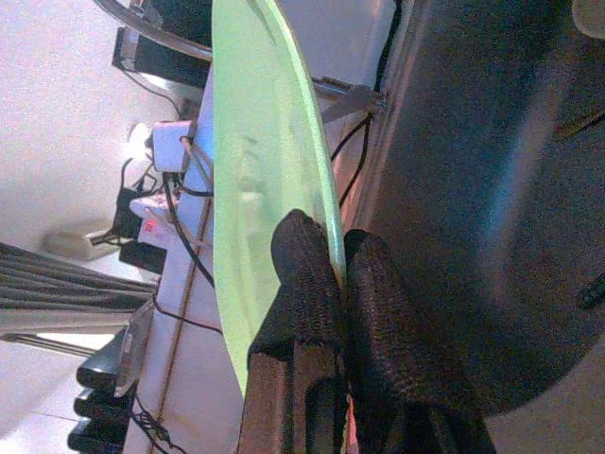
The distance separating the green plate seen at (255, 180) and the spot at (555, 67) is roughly 42.8 centimetres.
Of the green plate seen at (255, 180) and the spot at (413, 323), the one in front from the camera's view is the spot at (413, 323).
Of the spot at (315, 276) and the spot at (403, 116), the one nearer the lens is the spot at (315, 276).
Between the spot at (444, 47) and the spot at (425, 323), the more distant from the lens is the spot at (444, 47).
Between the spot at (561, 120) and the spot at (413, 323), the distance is 46.4 centimetres.
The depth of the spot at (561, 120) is 42.0 centimetres.
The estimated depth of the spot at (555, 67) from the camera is 43.3 centimetres.
